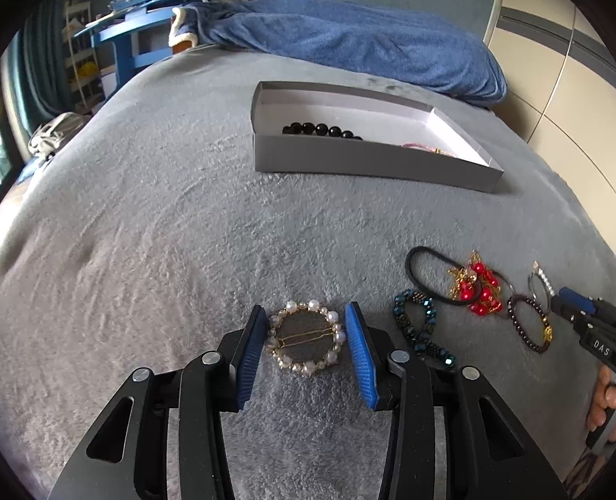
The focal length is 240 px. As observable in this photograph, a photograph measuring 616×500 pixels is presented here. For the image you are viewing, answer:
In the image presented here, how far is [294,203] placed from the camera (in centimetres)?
17.9

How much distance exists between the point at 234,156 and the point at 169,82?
362 millimetres

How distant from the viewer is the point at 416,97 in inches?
19.87

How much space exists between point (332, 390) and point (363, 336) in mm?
38

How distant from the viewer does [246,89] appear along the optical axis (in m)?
0.345

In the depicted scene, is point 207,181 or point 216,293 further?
point 207,181

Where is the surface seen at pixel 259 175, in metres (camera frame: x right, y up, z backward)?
(-0.041, 0.063, -0.195)

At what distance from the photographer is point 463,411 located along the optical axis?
0.156 feet

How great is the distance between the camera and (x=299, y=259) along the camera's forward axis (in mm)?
149

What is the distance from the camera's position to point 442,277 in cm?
15.4

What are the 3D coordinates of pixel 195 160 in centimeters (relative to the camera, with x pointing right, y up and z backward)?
(-10.4, 8.4, -19.9)

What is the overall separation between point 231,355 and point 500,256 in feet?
0.775

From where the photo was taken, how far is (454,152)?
29.8 cm

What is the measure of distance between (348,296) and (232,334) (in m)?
0.071

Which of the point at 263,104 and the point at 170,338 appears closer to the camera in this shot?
the point at 170,338

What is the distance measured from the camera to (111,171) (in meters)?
0.176

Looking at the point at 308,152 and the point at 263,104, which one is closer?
the point at 308,152

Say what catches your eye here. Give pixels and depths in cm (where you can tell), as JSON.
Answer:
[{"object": "black hair tie", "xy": [438, 277]}, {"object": "black bead bracelet", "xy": [322, 129]}, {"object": "blue duvet", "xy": [367, 46], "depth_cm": 64.0}, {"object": "grey jewelry box", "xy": [370, 164], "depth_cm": 20.1}, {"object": "round pearl hair clip", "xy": [306, 338], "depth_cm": 11.6}, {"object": "blue desk", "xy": [124, 59]}]
